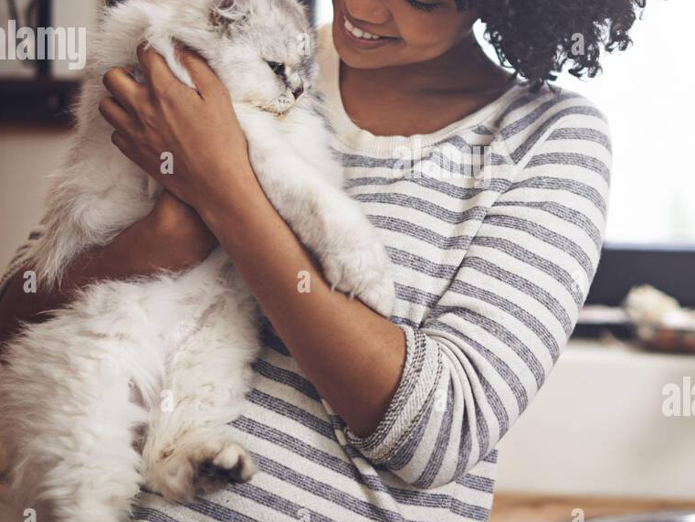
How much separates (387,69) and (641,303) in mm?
867

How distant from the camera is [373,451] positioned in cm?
67

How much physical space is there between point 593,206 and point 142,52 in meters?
0.37

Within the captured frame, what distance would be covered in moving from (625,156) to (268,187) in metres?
1.05

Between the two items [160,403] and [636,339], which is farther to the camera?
[636,339]

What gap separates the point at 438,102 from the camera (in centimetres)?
80

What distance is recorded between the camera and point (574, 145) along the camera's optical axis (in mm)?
729

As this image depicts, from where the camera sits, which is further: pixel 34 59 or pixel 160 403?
pixel 34 59

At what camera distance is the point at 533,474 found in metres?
1.48

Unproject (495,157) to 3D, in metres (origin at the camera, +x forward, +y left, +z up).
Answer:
(0.75, -0.12, 0.08)

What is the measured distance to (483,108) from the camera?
789 mm

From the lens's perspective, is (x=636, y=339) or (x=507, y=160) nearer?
(x=507, y=160)

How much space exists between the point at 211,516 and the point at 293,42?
1.31ft

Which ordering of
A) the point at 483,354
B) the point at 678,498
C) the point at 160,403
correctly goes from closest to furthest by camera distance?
the point at 483,354, the point at 160,403, the point at 678,498

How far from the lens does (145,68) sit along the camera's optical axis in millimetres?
715

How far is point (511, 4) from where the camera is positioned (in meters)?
0.74

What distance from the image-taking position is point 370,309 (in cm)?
69

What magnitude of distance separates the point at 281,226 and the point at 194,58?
17cm

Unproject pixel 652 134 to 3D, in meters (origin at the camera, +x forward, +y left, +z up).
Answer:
(1.61, -0.55, 0.22)

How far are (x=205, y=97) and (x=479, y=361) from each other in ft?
0.92

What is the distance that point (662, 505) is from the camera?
142cm

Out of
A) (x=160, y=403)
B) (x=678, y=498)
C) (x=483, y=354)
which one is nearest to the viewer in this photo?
(x=483, y=354)

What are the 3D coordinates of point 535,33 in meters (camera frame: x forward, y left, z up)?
(0.74, -0.15, 0.19)
